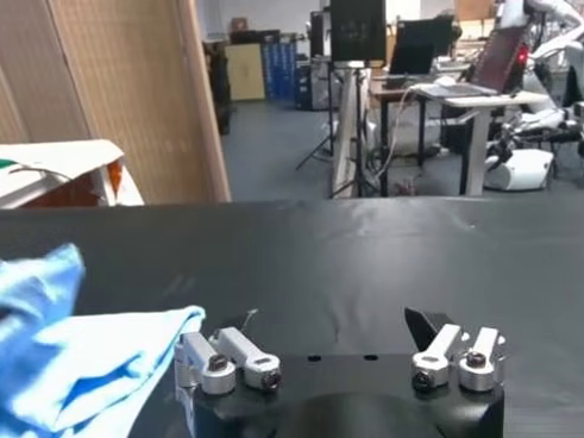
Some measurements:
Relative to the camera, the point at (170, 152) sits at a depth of 2.01 m.
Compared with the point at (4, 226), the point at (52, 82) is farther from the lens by 1.17 m.
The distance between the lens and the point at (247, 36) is 6.59 m.
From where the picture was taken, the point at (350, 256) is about 0.47 m away.
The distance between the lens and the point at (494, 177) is 2.58 m.
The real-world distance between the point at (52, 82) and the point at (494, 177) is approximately 2.58 m.
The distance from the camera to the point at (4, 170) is 0.97 m.
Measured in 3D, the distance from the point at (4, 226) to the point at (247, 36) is 6.67 m.
